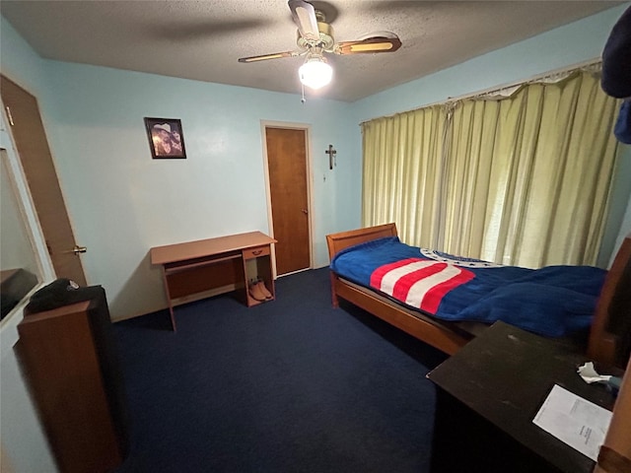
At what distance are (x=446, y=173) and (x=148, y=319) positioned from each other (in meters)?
3.58

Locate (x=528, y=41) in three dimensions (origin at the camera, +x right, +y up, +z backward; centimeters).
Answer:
(172, 157, -203)

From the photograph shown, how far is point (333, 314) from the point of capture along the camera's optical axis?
2674 millimetres

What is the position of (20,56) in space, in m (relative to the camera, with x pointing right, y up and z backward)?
(-1.97, 1.20, -1.68)

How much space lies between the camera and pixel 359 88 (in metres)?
3.10

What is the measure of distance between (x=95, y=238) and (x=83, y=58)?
5.11ft

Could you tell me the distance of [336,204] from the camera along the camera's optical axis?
13.1ft

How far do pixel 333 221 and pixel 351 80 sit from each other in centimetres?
193

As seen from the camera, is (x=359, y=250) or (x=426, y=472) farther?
(x=359, y=250)

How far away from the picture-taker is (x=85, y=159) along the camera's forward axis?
2.32 meters

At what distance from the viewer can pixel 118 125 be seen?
2.40 m

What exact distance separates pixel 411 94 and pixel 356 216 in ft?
6.10

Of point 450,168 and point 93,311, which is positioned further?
point 450,168

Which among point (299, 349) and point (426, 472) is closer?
point (426, 472)

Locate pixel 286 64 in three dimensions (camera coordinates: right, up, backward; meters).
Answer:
(-0.27, 1.59, -2.33)

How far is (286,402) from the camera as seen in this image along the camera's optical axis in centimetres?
167

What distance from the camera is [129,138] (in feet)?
8.11

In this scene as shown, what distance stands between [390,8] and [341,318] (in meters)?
2.50

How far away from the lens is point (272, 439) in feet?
4.72

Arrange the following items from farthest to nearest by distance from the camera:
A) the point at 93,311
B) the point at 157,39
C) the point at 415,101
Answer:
the point at 415,101 > the point at 157,39 > the point at 93,311

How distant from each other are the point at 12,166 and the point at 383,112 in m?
3.40

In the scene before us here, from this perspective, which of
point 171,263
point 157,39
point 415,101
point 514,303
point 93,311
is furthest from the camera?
point 415,101

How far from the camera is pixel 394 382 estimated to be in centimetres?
179
